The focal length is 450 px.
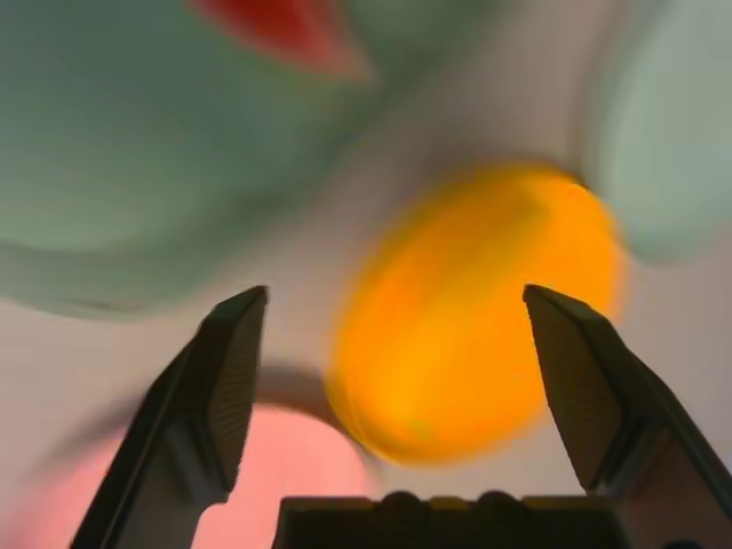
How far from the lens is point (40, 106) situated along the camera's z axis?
0.150 meters

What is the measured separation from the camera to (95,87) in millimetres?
153

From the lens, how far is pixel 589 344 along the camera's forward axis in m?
0.093

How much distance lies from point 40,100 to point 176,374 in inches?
4.80

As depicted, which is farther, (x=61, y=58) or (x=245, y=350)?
(x=61, y=58)

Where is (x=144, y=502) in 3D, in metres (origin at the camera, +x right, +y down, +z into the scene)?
(-0.034, 0.036, 0.070)

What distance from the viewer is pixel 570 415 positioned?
3.93 inches

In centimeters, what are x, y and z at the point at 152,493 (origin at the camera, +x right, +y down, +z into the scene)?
(-3.4, 3.6, 7.3)

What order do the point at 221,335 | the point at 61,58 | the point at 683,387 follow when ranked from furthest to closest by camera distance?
the point at 683,387
the point at 61,58
the point at 221,335

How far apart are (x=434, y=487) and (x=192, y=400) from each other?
294 millimetres

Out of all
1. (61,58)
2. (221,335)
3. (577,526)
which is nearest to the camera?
(577,526)

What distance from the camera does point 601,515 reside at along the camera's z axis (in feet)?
0.210

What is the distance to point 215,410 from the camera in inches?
3.36

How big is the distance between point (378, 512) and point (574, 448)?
0.054 meters

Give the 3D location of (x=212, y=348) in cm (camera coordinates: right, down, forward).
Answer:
(-3.1, 1.6, 9.5)

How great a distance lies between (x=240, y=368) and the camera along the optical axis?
10.2 cm

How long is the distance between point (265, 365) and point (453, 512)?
18.2 cm

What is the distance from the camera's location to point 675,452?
7.3cm

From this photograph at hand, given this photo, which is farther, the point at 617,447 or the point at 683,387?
the point at 683,387

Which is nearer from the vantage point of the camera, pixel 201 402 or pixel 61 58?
pixel 201 402

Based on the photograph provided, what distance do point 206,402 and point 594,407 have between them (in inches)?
2.95

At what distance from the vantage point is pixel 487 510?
6.5cm

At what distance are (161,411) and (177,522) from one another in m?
0.021
